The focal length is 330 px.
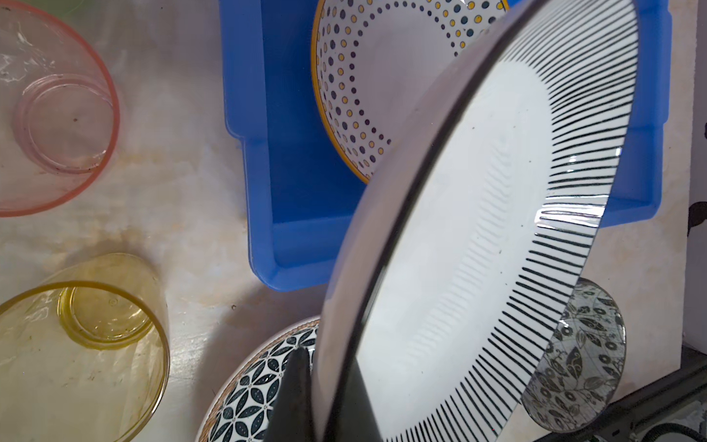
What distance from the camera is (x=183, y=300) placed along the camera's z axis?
24.4 centimetres

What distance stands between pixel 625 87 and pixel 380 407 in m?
0.17

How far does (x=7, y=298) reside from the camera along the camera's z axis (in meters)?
0.19

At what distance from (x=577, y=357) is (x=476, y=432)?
0.22 meters

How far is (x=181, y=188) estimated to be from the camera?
0.752 feet

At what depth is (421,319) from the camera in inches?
6.70

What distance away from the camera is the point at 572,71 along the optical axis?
14.2cm

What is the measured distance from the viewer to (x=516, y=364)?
216 millimetres

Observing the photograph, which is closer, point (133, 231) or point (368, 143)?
point (133, 231)

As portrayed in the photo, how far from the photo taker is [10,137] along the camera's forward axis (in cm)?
17.7

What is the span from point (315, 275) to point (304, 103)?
140mm

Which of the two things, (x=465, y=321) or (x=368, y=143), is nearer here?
(x=465, y=321)

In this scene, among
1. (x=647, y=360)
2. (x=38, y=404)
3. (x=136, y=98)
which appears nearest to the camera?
(x=38, y=404)

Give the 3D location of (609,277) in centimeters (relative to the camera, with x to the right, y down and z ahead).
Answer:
(34.2, 6.7, 49.5)

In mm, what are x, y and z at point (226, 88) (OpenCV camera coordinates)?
(-61, -59, 146)

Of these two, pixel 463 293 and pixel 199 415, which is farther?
pixel 199 415

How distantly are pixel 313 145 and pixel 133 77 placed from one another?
0.14 m

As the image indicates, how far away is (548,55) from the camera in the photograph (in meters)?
0.13

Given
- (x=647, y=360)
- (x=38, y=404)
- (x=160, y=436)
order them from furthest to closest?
1. (x=647, y=360)
2. (x=160, y=436)
3. (x=38, y=404)

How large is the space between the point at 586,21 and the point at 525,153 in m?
0.06

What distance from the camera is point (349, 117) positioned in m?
0.26

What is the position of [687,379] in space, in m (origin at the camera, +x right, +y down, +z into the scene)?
(0.529, 0.233, 0.618)

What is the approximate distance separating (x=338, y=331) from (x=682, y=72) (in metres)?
0.69
